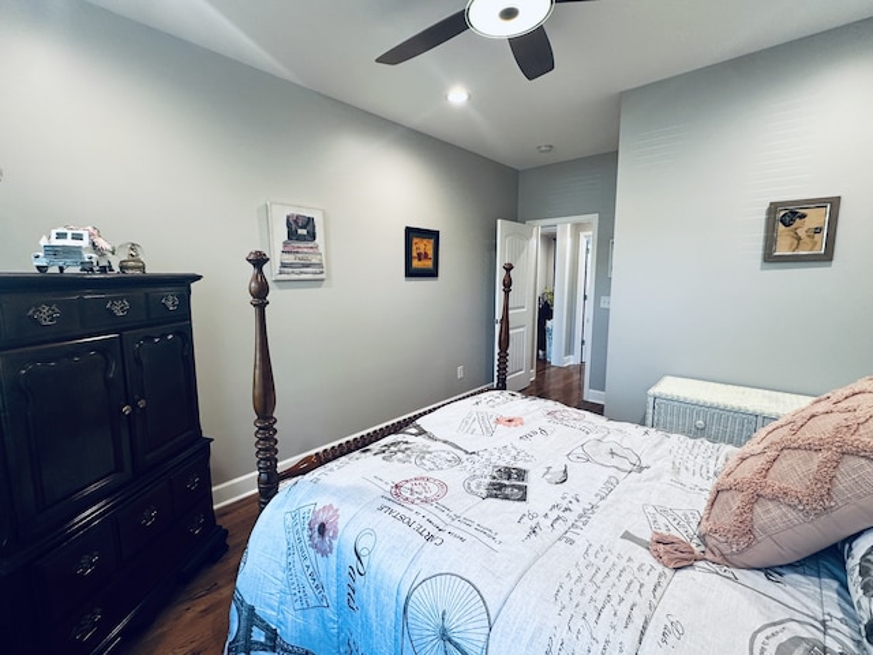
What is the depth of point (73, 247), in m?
1.378
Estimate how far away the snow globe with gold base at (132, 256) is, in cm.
161.5
